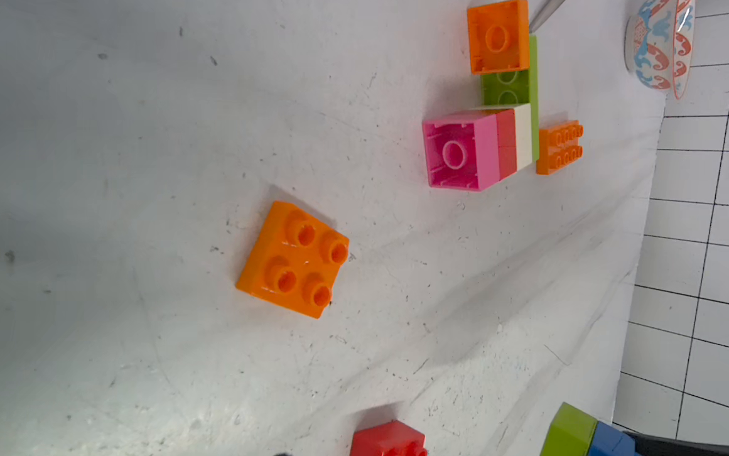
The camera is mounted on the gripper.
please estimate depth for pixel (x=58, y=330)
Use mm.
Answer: Roughly 122 mm
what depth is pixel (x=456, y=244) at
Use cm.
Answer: Roughly 24.3 cm
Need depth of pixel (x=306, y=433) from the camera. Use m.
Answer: Roughly 0.182 m
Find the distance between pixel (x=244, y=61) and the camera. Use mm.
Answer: Roughly 145 mm
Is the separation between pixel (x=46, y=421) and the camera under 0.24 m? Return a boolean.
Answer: True
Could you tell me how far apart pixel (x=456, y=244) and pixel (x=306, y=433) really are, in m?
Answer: Roughly 0.122 m
